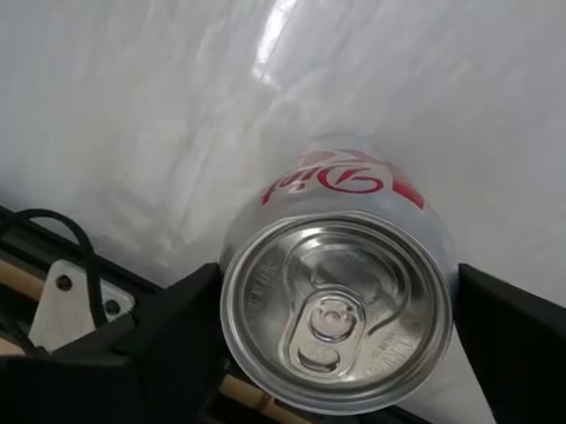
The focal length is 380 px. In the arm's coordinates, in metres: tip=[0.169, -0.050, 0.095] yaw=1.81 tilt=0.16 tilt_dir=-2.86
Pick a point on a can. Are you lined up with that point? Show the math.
Can: pixel (339, 263)
Spot straight below the gripper: (337, 282)
Offset right in the image ~ -0.001 m
Offset up in the image ~ 0.012 m
Image right, in the arm's axes = (cos(yaw), sin(yaw)) = (cos(1.81), sin(1.81)) = (-0.237, 0.972)
Image up, in the arm's axes = (-sin(yaw), cos(yaw)) = (-0.972, -0.237)
Move = offset right * image right + offset up * image up = -0.001 * (-0.237, 0.972) + 0.012 * (-0.972, -0.237) = (-0.011, -0.004) m
Goal = tip + move = (0.169, -0.050) + (-0.011, -0.004) = (0.158, -0.054) m
Length of the move = sqrt((-0.011)**2 + (-0.004)**2) = 0.012 m
Lined up (within 0.02 m)? 0.012 < 0.02, so yes
